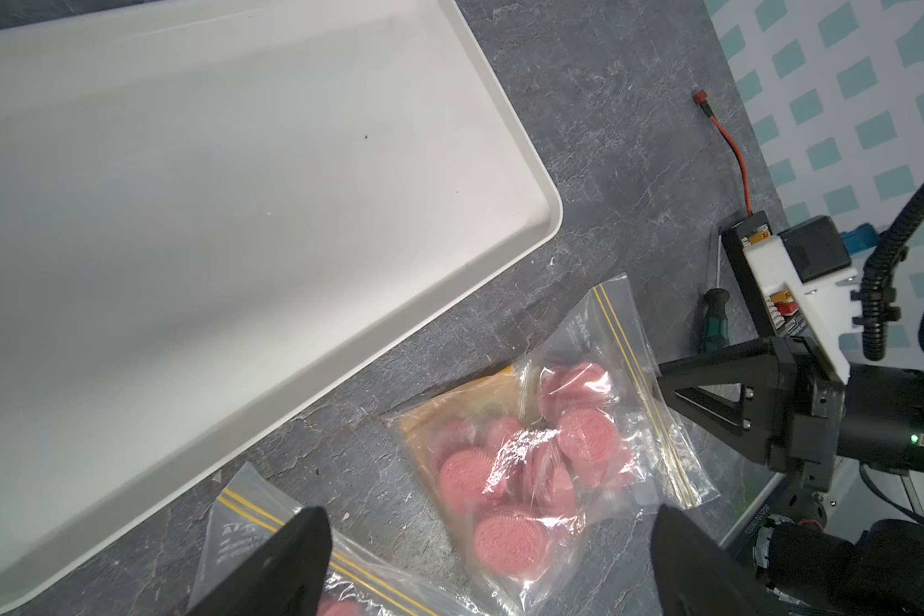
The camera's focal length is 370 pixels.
**Where would you grab the tray seen at column 244, row 180, its left or right side, to pull it in toward the middle of the image?**
Right

**Where, right or left, would the screwdriver seen at column 715, row 322 be in a left-right mirrored copy of the picture?**
Left

**If you push the yellow zip strip seen at column 645, row 405 sideways from its right side, as seen from the camera, does it move toward the gripper or away from the gripper?**
Toward the gripper

